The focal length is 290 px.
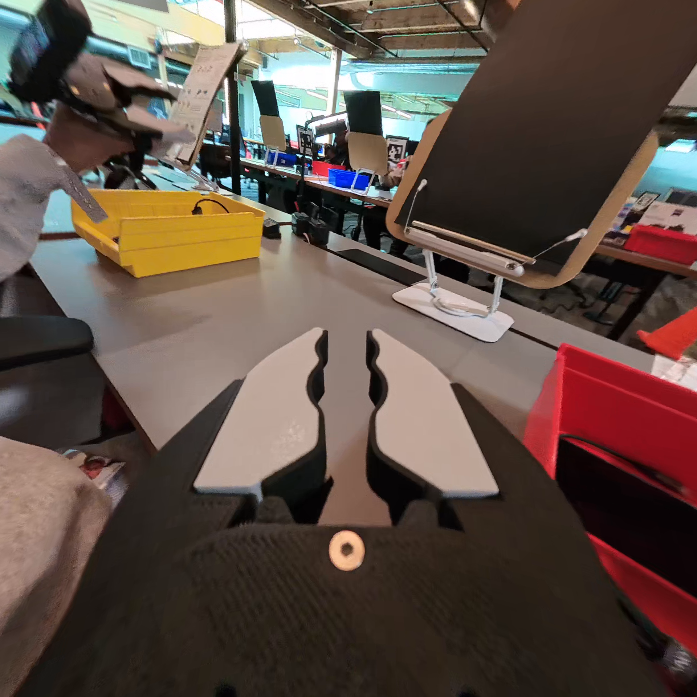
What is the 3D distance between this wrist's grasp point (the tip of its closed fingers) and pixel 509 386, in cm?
36.7

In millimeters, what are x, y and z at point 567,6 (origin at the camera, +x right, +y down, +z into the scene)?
(343, -534, 457)

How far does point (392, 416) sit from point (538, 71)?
648 mm

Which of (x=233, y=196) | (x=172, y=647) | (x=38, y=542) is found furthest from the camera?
(x=233, y=196)

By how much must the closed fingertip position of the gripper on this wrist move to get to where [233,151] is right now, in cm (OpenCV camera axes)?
(-60.7, -103.3, 139.6)

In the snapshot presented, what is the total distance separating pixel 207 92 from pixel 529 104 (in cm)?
111.7

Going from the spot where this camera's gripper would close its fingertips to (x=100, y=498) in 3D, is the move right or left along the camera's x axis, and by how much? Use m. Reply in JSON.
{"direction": "left", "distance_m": 0.208}

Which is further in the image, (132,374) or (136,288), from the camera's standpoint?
(136,288)

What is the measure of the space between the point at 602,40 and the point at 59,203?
1187 mm

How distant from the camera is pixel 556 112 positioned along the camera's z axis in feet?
1.410

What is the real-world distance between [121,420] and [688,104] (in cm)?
829.7

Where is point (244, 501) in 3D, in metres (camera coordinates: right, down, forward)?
(-0.022, 0.033, 0.062)

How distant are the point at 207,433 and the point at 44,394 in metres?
1.345

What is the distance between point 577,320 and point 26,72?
3.425m

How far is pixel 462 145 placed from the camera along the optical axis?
1.635ft

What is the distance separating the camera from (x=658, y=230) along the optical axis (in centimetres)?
132.7

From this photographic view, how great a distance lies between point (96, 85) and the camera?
0.366 metres

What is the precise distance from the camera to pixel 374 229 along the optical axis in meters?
2.525

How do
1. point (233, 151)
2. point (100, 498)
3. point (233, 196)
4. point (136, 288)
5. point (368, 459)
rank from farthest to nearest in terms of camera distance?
point (233, 151), point (233, 196), point (136, 288), point (100, 498), point (368, 459)

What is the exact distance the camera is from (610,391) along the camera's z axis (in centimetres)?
31.6

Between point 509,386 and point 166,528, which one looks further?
point 509,386

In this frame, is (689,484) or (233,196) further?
(233,196)

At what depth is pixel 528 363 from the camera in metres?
0.483

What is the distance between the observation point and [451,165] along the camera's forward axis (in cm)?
50.5

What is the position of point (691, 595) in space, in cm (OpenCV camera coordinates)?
(25.3, 18.2, 21.6)

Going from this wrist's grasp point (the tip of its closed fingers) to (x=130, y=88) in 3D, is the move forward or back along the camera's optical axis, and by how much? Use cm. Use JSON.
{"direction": "forward", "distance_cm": 26.0}

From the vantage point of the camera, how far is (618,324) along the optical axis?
1687 mm
